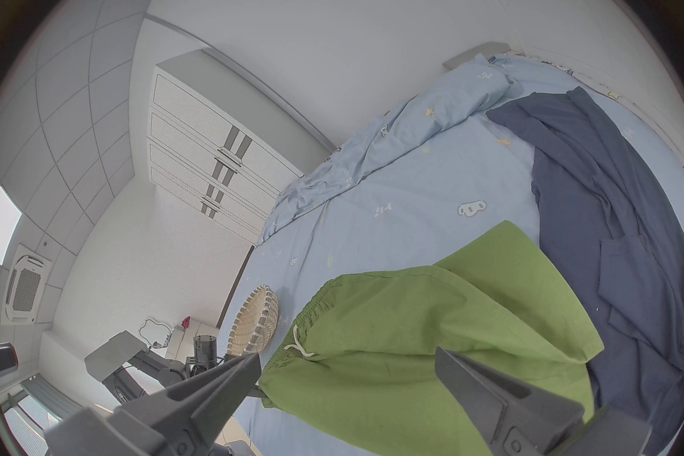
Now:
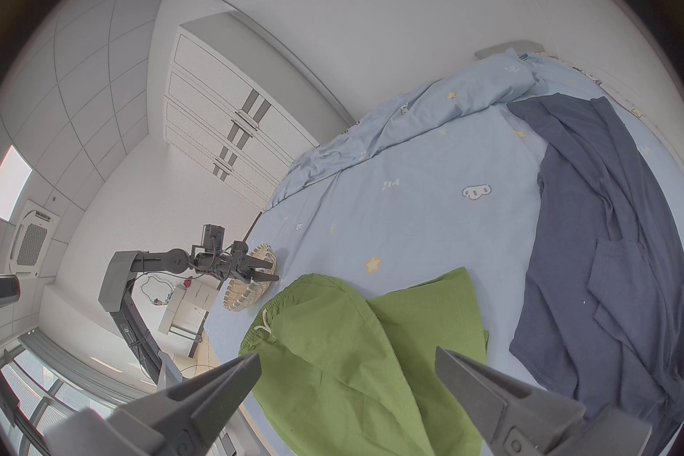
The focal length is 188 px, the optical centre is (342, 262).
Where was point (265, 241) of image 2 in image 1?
[262, 281]
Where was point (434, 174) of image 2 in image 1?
[426, 195]
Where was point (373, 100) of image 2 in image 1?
[351, 124]
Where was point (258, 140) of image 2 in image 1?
[242, 175]
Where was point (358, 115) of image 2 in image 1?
[339, 142]
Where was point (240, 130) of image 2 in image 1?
[224, 167]
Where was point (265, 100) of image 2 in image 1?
[246, 136]
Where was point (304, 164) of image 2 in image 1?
[291, 196]
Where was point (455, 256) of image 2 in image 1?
hidden
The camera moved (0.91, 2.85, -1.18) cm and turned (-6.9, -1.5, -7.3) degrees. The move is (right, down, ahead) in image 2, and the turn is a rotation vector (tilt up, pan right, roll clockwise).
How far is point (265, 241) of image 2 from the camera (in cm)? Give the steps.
Same point in image 1: (262, 281)
Lens distortion: small
Without the rotation = (262, 281) rotated by (6.9, 1.5, 7.3) degrees = (268, 248)
Shift in y = 248 - 241 = 7 px, too small to triangulate
Depth by eye ~ 94.3 cm
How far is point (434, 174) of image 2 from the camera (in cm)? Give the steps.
Same point in image 1: (426, 195)
Lens distortion: too large to triangulate
Depth by eye ~ 37.2 cm
